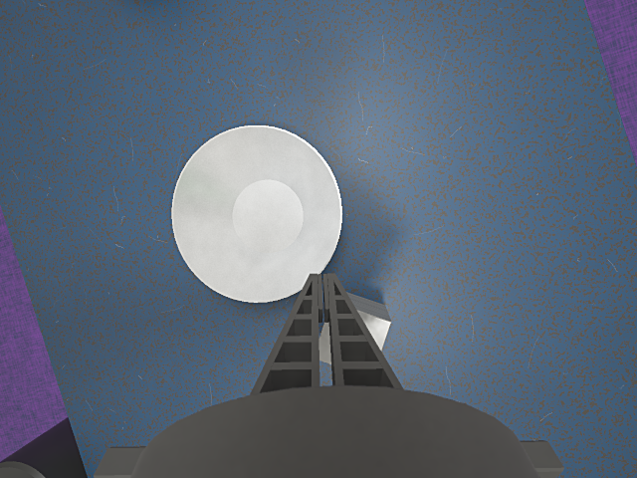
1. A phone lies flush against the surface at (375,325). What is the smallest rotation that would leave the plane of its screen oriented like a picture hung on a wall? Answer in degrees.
approx. 90 degrees
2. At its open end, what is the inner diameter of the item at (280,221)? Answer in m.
approx. 0.123 m
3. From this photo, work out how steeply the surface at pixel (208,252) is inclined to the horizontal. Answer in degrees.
approx. 45 degrees
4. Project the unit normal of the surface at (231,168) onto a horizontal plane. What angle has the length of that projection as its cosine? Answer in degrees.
approx. 46 degrees
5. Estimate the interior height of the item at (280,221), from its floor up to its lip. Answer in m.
approx. 0.032 m
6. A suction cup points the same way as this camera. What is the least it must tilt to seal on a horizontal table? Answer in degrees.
approx. 8 degrees
